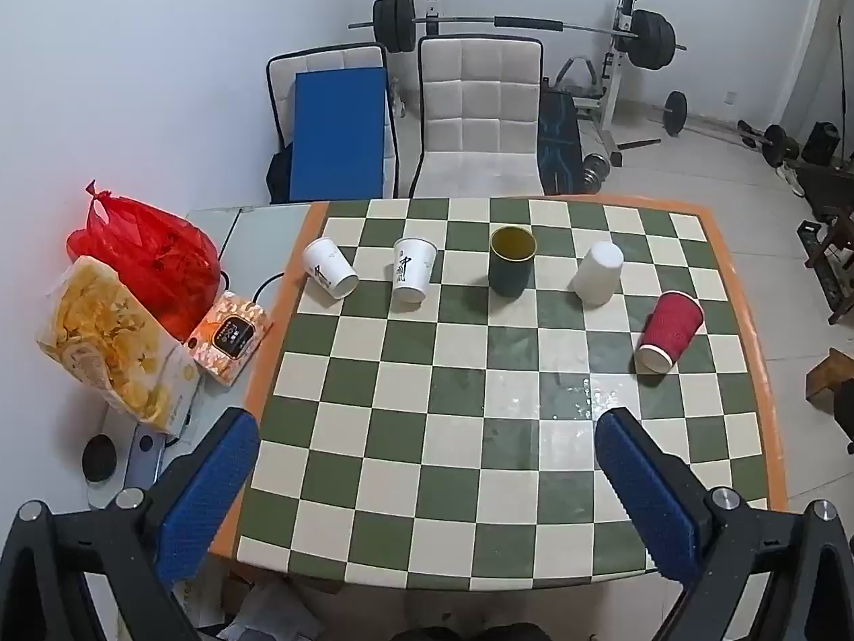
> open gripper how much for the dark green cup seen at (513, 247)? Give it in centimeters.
I'd estimate 6.5 centimeters.
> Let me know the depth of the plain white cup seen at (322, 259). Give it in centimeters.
I'd say 66.1 centimeters.
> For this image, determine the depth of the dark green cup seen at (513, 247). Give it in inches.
Roughly 24.9 inches.
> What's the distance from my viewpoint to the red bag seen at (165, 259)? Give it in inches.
23.2 inches or so.
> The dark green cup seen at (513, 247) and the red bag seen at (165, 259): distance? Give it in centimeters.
It comes to 57.2 centimeters.
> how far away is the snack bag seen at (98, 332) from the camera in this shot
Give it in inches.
The camera is 15.8 inches from the snack bag seen at (98, 332).
